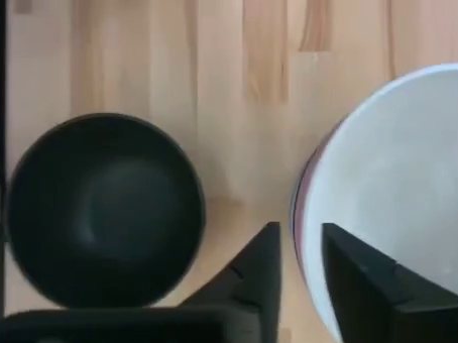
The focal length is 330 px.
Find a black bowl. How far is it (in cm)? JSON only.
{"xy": [105, 207], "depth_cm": 29.1}
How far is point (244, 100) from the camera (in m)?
0.313
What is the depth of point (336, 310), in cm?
9.2
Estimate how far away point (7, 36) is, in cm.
31.5
